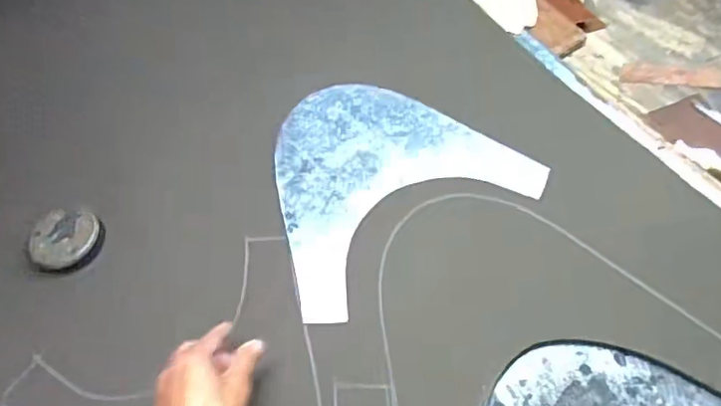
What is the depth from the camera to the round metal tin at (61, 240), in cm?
63.6
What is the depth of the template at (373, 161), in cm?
65.8
